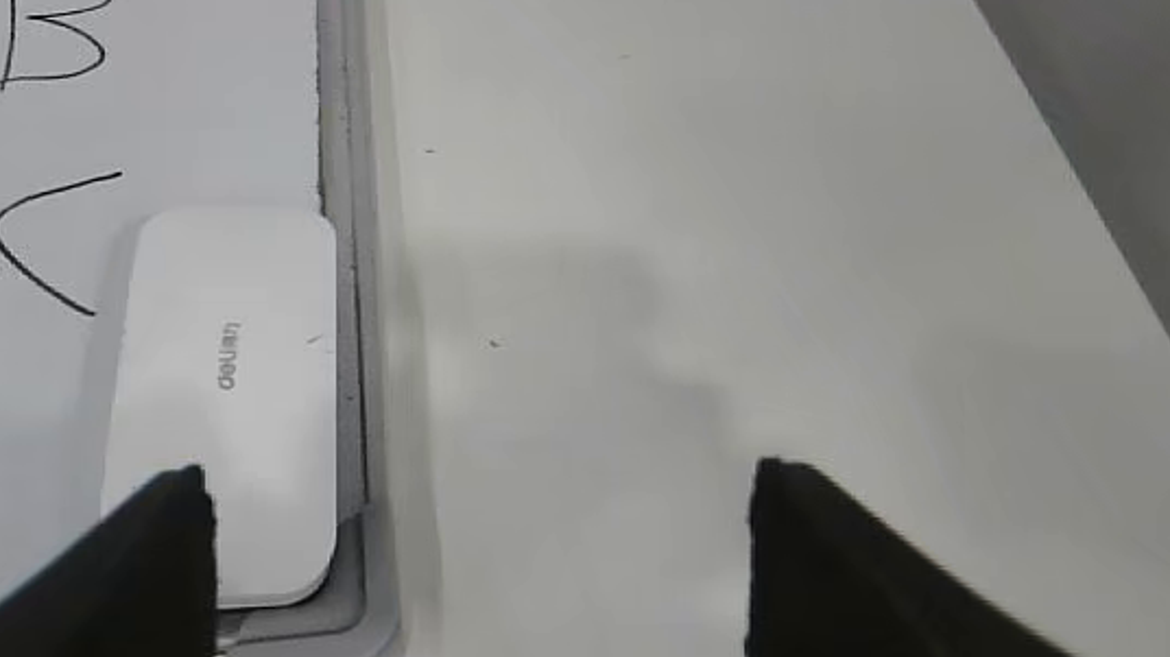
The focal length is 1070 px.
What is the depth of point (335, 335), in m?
0.32
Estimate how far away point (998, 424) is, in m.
0.39
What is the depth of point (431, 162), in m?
0.43
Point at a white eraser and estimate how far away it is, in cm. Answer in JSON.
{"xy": [225, 372], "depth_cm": 30.7}
